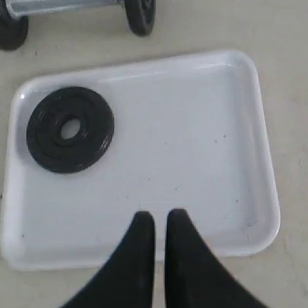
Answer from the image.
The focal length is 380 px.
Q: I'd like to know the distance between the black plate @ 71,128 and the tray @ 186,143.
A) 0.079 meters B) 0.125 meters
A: B) 0.125 meters
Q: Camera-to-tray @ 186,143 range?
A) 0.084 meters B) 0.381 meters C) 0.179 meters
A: B) 0.381 meters
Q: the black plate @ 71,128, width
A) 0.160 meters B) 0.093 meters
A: B) 0.093 meters
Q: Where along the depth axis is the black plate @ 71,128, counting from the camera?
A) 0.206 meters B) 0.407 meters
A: B) 0.407 meters
